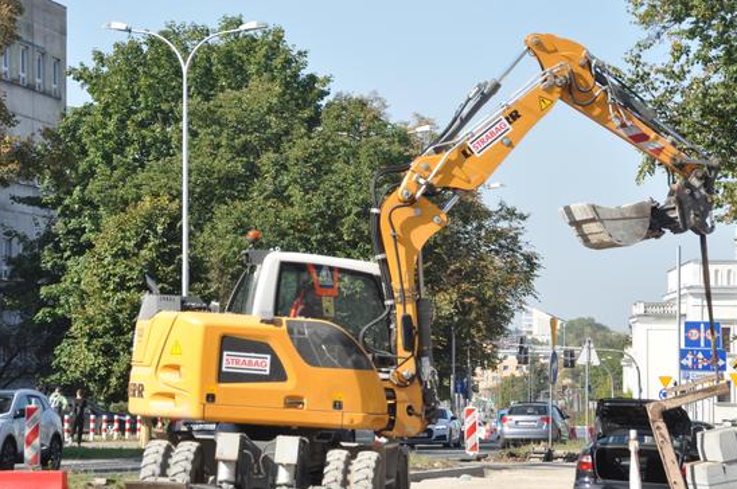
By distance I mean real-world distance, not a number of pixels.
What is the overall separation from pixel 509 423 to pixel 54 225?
2128 cm

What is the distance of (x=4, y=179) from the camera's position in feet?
121

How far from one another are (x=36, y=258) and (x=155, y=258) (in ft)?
81.0

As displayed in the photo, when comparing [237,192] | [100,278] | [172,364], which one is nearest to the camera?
[172,364]

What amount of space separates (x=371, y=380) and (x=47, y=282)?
52.3m

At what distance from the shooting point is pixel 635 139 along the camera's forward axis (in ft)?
70.4

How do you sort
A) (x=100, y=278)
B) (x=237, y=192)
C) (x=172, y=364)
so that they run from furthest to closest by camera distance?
(x=237, y=192) > (x=100, y=278) > (x=172, y=364)

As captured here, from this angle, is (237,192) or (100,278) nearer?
(100,278)

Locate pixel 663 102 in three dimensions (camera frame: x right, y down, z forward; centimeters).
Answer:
(564, -271, 3484)

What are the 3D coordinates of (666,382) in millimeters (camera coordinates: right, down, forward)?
(8029, 3716, 49093)

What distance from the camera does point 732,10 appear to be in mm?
33612

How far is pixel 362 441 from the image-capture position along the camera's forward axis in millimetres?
18788

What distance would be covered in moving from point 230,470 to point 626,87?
702cm

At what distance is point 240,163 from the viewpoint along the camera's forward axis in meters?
60.5

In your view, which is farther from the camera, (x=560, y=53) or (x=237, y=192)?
(x=237, y=192)

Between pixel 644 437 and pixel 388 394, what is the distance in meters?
3.42

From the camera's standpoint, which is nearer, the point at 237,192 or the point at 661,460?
the point at 661,460

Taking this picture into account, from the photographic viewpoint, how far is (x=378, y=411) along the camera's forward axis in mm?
18683

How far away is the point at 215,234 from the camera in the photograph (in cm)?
5702

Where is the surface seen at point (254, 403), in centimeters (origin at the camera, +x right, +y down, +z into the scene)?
(-115, 161, 1829)

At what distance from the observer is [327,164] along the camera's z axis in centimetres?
5963

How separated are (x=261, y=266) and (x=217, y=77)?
48.5 metres

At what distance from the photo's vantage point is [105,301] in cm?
4311
